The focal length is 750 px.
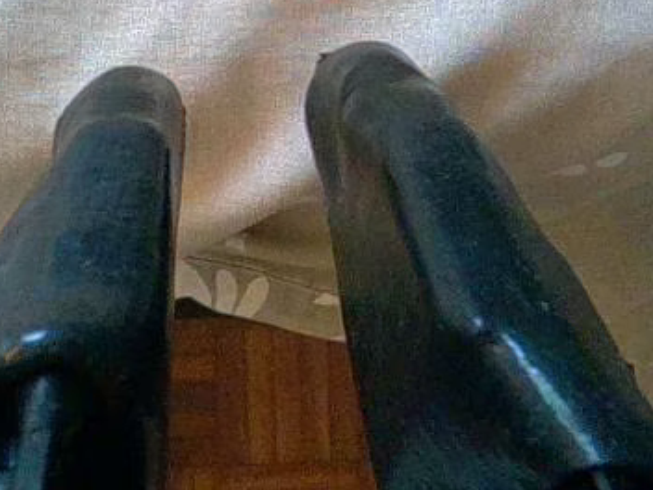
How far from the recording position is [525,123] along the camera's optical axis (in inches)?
6.01

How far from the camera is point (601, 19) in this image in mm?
139

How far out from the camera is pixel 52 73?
0.421ft

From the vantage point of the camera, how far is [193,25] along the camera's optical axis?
128 millimetres

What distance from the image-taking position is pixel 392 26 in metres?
0.133

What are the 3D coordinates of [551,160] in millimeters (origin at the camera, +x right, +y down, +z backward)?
(48, -19, -165)

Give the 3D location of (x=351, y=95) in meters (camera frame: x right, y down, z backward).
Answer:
(0.003, -0.020, -0.097)

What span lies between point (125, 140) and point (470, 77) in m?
0.087

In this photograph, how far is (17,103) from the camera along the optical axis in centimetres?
13.1

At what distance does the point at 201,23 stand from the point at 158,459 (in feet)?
0.277

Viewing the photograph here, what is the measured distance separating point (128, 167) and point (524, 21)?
0.095 meters

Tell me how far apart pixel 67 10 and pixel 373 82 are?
2.45 inches

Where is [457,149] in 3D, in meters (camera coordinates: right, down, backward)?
(0.012, -0.009, -0.071)

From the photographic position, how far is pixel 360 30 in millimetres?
133

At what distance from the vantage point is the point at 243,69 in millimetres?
134

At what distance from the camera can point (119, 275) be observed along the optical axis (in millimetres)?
59
